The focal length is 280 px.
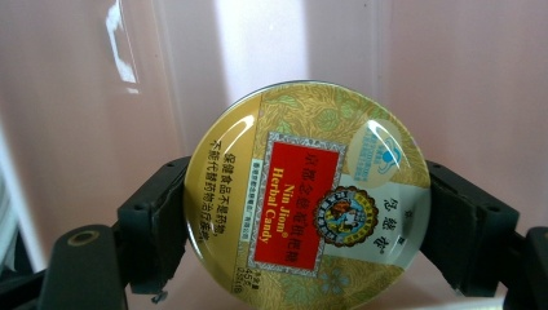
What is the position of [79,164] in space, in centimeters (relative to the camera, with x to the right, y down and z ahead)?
(-13.4, 0.7, 19.3)

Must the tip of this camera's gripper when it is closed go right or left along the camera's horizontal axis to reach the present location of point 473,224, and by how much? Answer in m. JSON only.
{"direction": "right", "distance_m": 0.035}

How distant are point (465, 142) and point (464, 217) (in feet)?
0.59

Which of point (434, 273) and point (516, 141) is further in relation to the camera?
point (434, 273)

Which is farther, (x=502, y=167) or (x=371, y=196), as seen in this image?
(x=502, y=167)

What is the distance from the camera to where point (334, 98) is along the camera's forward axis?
2.55 inches

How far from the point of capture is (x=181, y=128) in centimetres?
19.1

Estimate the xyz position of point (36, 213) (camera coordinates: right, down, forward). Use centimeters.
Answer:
(-17.0, 4.3, 20.0)

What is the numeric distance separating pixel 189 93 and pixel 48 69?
8.9 cm

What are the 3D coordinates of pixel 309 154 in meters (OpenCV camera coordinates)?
(0.008, 0.000, 0.066)

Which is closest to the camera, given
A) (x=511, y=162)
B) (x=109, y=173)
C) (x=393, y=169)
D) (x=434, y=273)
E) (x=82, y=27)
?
(x=393, y=169)

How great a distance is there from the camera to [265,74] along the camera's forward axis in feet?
0.61

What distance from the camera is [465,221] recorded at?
0.06 m

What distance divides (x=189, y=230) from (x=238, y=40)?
14.3 centimetres

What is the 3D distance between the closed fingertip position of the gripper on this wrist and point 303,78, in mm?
97

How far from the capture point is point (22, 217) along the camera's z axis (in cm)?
20.0

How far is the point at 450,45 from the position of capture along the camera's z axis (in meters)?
0.19

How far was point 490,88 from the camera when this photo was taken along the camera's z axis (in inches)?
7.93

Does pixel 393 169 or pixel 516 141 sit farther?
pixel 516 141

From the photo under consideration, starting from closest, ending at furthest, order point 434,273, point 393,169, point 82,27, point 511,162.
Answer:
point 393,169
point 82,27
point 511,162
point 434,273

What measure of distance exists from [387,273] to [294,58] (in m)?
0.15

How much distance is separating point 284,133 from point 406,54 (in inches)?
6.46

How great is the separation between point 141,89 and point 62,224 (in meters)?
0.12

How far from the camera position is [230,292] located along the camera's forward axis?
72 mm

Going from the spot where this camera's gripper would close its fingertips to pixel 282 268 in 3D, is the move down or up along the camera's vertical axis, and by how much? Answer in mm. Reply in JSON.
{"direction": "down", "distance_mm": 22}

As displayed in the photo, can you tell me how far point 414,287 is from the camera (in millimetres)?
240

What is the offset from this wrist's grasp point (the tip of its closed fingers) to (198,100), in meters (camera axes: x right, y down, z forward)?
(-0.059, -0.043, 0.075)
